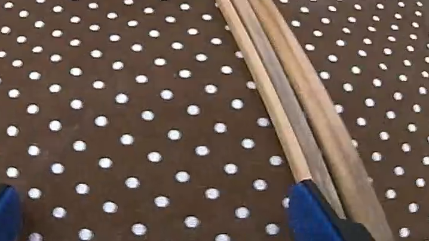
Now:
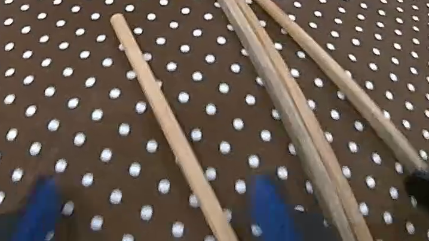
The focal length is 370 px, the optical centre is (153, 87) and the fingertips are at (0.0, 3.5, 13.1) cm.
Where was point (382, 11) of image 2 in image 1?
[415, 23]
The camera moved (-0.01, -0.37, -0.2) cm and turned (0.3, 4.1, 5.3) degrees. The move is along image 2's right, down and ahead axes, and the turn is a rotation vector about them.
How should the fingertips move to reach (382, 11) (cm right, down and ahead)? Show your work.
In image 1: (415, 23)
Lens distortion: too large to triangulate
Depth by eye ≈ 17.4 cm
Right of the camera ≈ 12.8 cm
Down from the camera ≈ -4.2 cm
Offset = (right, down, depth) - fingertips = (12.8, -4.2, 17.4) - (0.0, 3.5, 13.1) = (12.8, -7.7, 4.3) cm
Between the fingers? no
